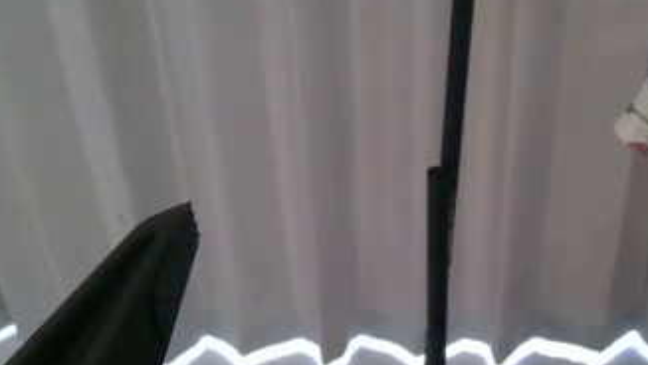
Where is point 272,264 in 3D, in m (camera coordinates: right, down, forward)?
(-0.111, 0.187, 1.446)

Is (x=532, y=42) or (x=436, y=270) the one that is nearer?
(x=436, y=270)

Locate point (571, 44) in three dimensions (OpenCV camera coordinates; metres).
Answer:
(0.461, -0.255, 1.171)

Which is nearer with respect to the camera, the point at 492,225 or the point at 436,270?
the point at 436,270

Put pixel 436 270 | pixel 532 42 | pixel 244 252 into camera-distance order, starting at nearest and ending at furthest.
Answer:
1. pixel 436 270
2. pixel 532 42
3. pixel 244 252

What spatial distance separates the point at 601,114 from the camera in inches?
48.21

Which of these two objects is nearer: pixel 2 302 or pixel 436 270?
pixel 436 270

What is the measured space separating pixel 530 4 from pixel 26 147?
101.4 cm

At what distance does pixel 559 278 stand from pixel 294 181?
63.9 cm

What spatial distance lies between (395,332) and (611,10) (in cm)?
82.8

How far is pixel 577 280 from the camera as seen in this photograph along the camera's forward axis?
1.405m

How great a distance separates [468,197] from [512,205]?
96mm

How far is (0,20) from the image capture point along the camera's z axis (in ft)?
4.065

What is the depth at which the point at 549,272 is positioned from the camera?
1400 mm

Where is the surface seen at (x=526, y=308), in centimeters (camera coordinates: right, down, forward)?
(47.7, 29.6, 144.9)

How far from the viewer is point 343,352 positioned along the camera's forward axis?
1.443 meters

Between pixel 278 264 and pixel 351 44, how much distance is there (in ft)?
1.706

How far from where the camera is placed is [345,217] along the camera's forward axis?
138.0 cm

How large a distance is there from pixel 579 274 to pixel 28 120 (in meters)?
1.202

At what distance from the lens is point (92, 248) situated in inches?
57.02

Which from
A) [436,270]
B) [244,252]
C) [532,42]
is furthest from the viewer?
[244,252]

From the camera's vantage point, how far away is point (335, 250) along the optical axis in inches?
55.80

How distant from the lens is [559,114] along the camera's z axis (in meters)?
1.231
